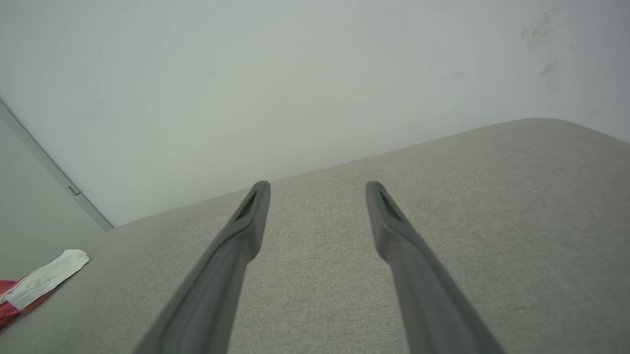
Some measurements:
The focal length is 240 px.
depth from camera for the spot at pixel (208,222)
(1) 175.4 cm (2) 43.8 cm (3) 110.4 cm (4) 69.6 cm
(2) 43.8 cm
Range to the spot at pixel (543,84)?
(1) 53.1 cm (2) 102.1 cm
(1) 53.1 cm
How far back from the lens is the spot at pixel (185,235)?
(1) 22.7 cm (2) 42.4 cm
(2) 42.4 cm
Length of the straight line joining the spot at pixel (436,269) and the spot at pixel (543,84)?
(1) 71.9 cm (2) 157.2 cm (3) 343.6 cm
(1) 71.9 cm
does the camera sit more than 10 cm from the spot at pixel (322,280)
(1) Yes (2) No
(1) Yes
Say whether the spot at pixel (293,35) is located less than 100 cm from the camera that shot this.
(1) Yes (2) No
(1) Yes
